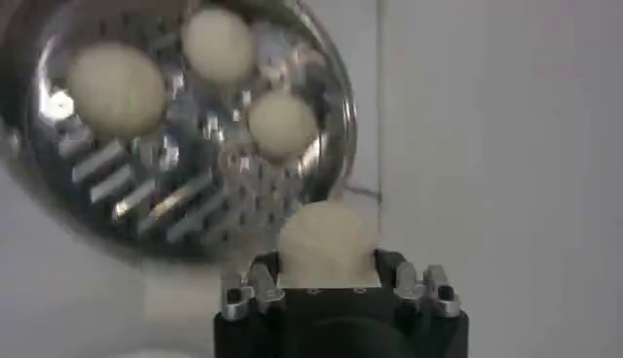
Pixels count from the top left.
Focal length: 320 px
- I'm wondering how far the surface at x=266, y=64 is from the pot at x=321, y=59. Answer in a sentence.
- That's roughly 71 mm.
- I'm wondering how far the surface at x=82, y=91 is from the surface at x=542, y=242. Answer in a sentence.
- That's roughly 476 mm.
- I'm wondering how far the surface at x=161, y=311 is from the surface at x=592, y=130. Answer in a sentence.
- That's roughly 440 mm.
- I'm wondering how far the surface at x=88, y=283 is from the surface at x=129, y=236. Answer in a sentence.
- That's roughly 158 mm.
